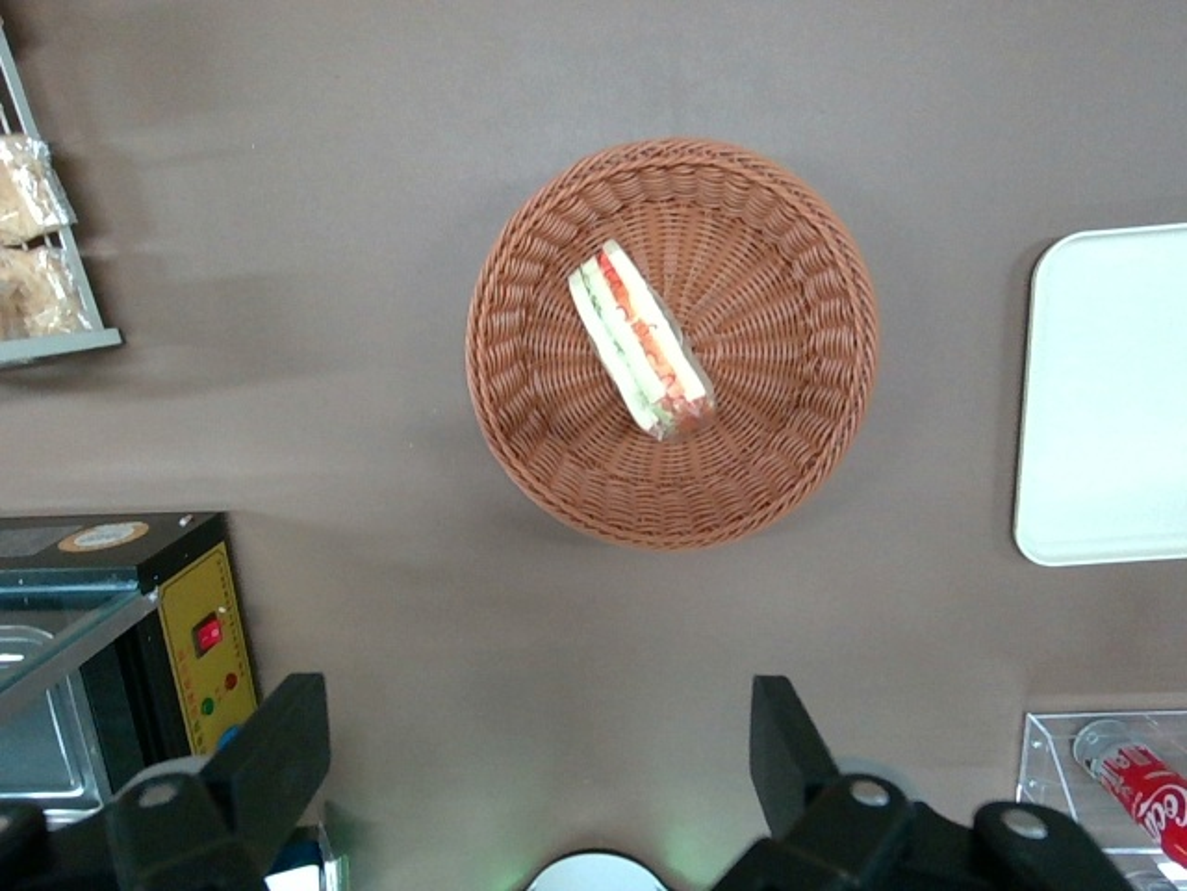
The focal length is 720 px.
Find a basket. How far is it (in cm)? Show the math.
Pixel: (761, 273)
Edge pixels: (468, 344), (876, 344)
Size in pixels = 876 - 468 = 408 px
Physical size: about 29.0 cm
Distance = focal length * physical size / size in pixels = 720 * 29.0 / 408 = 51.2 cm
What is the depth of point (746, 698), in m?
0.65
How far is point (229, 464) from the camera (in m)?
0.61
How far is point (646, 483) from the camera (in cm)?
58.2
